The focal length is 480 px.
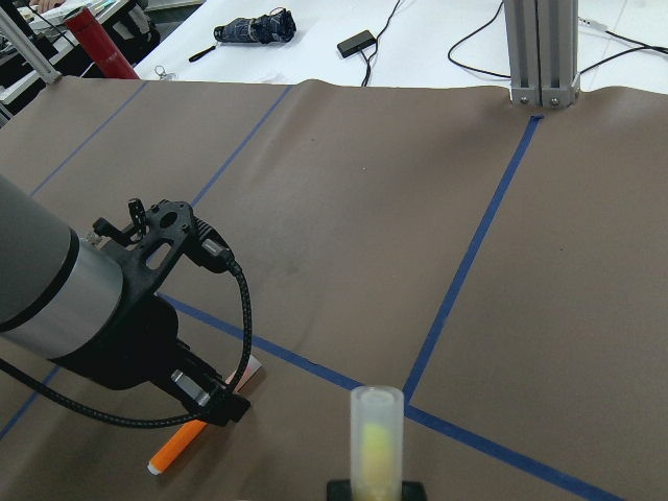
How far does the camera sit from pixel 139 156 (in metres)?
0.817

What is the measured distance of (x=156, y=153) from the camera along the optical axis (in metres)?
0.801

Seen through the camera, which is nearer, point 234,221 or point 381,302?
point 381,302

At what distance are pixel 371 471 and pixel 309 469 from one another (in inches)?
10.30

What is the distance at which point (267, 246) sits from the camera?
56.7 cm

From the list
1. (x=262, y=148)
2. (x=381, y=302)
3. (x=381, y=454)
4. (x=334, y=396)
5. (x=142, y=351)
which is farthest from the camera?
(x=262, y=148)

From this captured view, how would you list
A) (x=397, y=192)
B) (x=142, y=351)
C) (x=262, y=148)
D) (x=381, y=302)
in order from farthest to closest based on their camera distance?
(x=262, y=148), (x=397, y=192), (x=381, y=302), (x=142, y=351)

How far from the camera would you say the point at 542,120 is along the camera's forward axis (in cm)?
52.9

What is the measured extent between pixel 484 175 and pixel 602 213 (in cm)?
12.2

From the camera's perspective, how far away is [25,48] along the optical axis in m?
1.135

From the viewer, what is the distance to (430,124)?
1.949 ft

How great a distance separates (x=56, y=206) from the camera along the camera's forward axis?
2.673 feet

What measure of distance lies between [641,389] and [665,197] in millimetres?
182

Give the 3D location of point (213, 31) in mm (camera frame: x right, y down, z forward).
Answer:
(-314, -565, 1252)

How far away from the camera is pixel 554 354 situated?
0.375m

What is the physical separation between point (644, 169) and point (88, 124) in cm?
96.5

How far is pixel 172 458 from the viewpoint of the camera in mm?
430

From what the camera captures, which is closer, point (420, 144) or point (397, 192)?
point (397, 192)

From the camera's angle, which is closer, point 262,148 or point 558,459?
point 558,459

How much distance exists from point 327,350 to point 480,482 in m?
0.172

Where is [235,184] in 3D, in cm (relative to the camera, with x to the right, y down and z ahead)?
(-13.7, -8.9, 66.7)

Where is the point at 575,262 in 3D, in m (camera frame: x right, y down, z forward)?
(0.208, 0.012, 0.415)

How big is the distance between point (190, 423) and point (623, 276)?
15.63 inches
